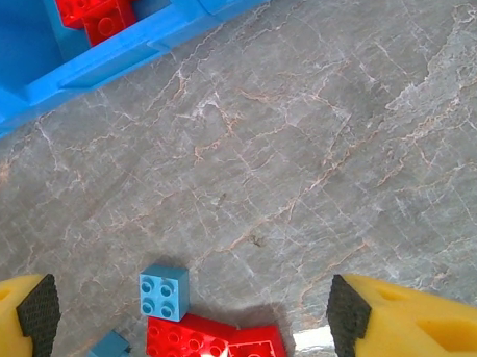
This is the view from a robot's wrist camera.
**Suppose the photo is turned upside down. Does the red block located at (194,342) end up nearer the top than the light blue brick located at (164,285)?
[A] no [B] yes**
[B] yes

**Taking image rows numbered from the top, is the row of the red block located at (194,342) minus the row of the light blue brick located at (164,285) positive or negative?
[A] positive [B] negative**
[A] positive

